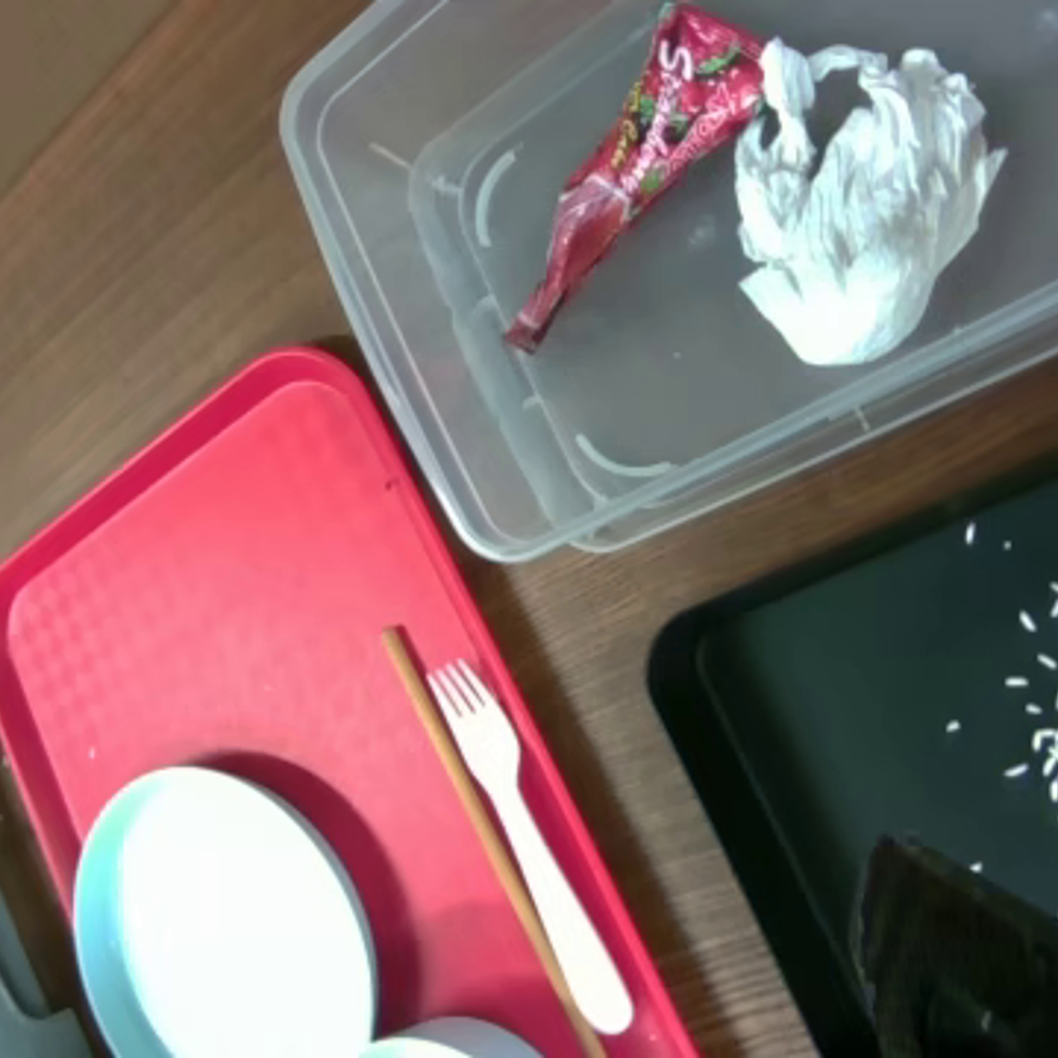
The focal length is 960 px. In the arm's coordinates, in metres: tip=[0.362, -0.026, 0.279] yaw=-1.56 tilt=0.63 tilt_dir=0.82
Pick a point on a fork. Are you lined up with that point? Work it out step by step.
Fork: pixel (468, 703)
Going straight down, the gripper lands at: (769, 619)
Error right in the image ≈ -0.120 m
Error up in the image ≈ -0.042 m
Image right, in the arm's axes = (cos(yaw), sin(yaw)) = (cos(-1.56), sin(-1.56)) = (0.011, -1.000)
Image up, in the arm's axes = (-sin(yaw), cos(yaw)) = (1.000, 0.011)
Move = error right × image right + error up × image up = -0.120 × (0.011, -1.000) + (-0.042) × (1.000, 0.011) = (-0.043, 0.120) m
Goal = tip + move = (0.362, -0.026) + (-0.043, 0.120) = (0.319, 0.094) m
Distance to move = √((-0.043)² + 0.120²) = 0.127 m
Lined up (within 0.02 m)? 0.127 ≥ 0.02, so no
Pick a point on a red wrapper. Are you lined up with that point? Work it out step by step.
Red wrapper: pixel (695, 92)
Going straight down, the gripper lands at: (769, 619)
Error right in the image ≈ -0.023 m
Error up in the image ≈ 0.191 m
Image right, in the arm's axes = (cos(yaw), sin(yaw)) = (cos(-1.56), sin(-1.56)) = (0.011, -1.000)
Image up, in the arm's axes = (-sin(yaw), cos(yaw)) = (1.000, 0.011)
Move = error right × image right + error up × image up = -0.023 × (0.011, -1.000) + 0.191 × (1.000, 0.011) = (0.191, 0.025) m
Goal = tip + move = (0.362, -0.026) + (0.191, 0.025) = (0.553, -0.001) m
Distance to move = √(0.191² + 0.025²) = 0.193 m
Lined up (within 0.02 m)? 0.193 ≥ 0.02, so no
